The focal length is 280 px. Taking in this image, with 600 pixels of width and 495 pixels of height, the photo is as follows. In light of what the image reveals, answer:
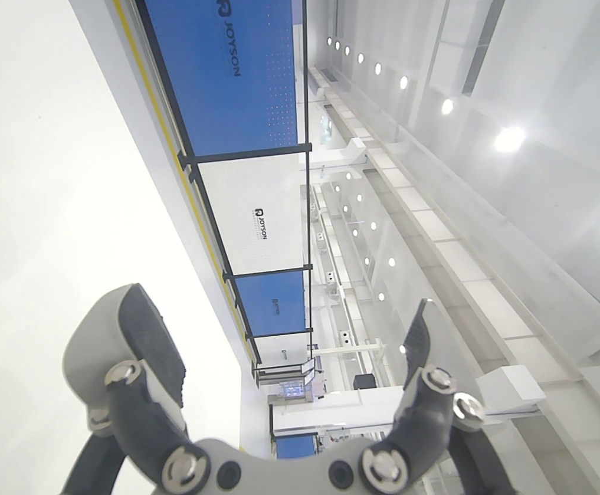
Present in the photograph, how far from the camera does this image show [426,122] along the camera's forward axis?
4927mm

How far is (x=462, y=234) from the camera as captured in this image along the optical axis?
159.96 inches

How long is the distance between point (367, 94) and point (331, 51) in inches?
117.34

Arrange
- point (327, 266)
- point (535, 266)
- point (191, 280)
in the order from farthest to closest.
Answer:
point (327, 266)
point (535, 266)
point (191, 280)

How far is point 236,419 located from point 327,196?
22.672ft

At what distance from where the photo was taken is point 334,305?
20.385ft

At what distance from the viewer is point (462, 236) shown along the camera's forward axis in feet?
13.30

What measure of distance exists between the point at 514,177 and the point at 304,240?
8.769ft

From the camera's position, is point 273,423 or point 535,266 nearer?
point 535,266

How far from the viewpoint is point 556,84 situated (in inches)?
114.96

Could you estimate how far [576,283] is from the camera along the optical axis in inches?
107.04

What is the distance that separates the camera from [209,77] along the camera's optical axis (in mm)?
2056

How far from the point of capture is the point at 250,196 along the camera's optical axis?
238.5cm

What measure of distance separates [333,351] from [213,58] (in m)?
4.68

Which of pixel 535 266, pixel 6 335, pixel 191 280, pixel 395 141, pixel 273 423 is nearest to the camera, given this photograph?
pixel 6 335

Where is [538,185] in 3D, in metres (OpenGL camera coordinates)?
(2.569, 0.654, -3.110)

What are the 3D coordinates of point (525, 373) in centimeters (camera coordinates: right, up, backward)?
(237.1, -132.4, -273.5)

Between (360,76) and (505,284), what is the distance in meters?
6.03

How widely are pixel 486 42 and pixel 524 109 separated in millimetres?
1297

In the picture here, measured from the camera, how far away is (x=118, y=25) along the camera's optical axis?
1617 mm

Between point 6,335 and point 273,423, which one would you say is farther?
point 273,423

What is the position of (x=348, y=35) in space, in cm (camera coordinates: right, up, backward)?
(124.3, 552.8, -792.1)

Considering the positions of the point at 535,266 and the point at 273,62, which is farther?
the point at 535,266
